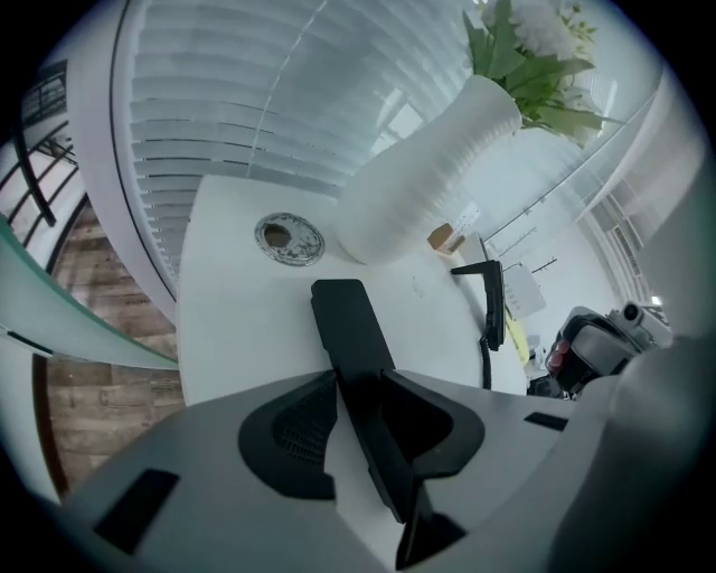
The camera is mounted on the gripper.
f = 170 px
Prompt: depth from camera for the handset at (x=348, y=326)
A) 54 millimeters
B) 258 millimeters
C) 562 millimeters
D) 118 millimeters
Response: D) 118 millimeters

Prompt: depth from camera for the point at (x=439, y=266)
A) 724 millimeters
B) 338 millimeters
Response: B) 338 millimeters

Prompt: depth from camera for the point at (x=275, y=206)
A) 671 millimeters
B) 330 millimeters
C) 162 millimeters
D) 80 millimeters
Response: C) 162 millimeters

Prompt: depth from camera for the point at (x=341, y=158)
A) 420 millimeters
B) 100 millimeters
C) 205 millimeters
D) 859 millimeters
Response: C) 205 millimeters

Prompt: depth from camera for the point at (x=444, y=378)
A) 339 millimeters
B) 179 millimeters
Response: B) 179 millimeters

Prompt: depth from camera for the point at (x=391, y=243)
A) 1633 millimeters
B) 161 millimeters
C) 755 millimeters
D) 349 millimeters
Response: B) 161 millimeters

